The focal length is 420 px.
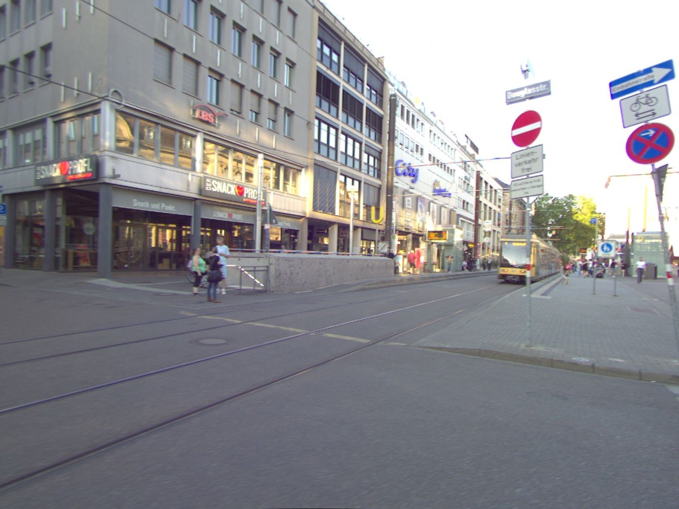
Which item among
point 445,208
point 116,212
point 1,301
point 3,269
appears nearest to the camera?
point 1,301

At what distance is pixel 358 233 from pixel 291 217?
10.1m

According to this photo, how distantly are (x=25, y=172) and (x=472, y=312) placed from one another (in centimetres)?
2206

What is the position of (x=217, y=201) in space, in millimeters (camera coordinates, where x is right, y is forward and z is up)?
(-6917, 23183, 2883)

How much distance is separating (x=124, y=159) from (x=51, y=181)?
4.18 m

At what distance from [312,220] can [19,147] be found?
21.2 meters

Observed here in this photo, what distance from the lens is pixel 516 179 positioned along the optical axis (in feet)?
23.6

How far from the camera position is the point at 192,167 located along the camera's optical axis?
21.5m

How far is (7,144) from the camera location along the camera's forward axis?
70.9ft

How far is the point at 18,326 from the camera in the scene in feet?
24.0

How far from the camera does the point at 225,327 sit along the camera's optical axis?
317 inches

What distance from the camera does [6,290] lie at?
41.8 ft

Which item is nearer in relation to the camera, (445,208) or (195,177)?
(195,177)

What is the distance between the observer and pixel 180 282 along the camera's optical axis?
16.8 meters

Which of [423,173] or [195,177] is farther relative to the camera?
[423,173]

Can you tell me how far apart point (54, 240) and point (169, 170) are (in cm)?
655

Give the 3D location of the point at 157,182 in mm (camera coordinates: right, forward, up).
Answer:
(-8592, 19280, 3285)

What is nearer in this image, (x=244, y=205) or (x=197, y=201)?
(x=197, y=201)

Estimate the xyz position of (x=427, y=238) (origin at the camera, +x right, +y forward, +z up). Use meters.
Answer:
(7.67, 36.97, 1.34)

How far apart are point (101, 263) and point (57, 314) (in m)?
9.63

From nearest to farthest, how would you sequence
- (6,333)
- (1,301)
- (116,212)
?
(6,333), (1,301), (116,212)

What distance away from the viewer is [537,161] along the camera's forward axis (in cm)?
687

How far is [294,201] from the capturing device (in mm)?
29167
